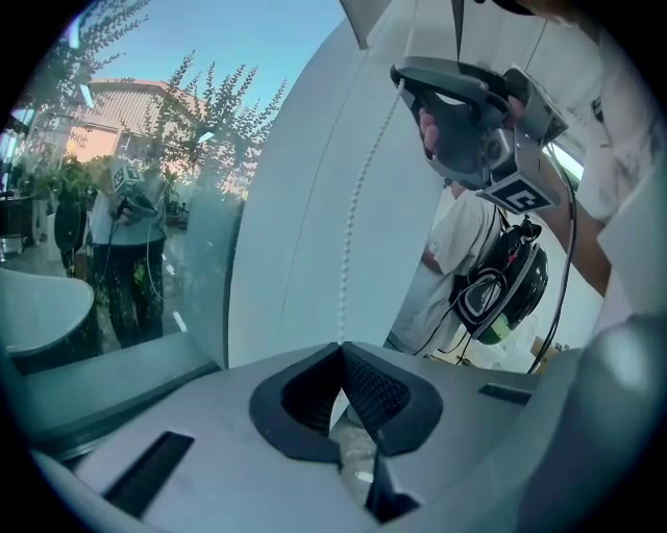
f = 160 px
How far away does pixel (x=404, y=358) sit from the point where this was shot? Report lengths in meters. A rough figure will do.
0.07 metres.
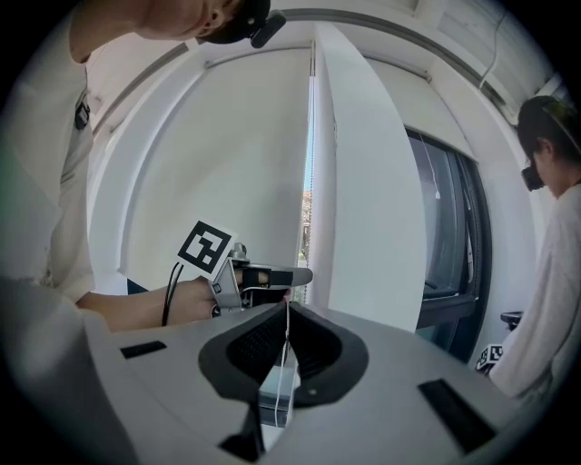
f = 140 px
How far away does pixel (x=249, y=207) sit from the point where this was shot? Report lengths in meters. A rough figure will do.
0.32 metres.
